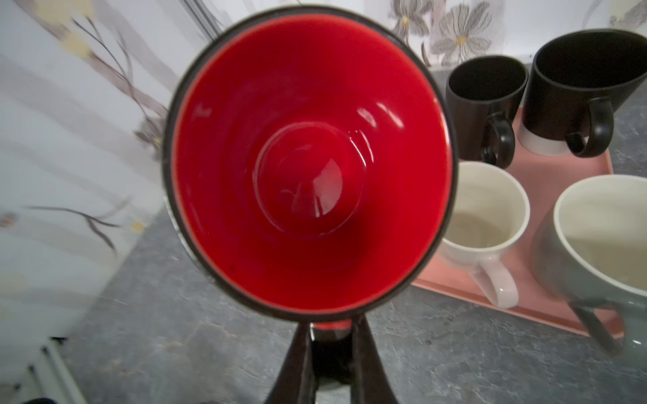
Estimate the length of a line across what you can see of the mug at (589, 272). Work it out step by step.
True size ≈ 12.0 cm
Endpoints: (589, 178), (589, 333)
Size in pixels = 333 − 178 = 155 px
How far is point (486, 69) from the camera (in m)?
0.285
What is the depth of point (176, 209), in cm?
6.3
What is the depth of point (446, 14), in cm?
41.3
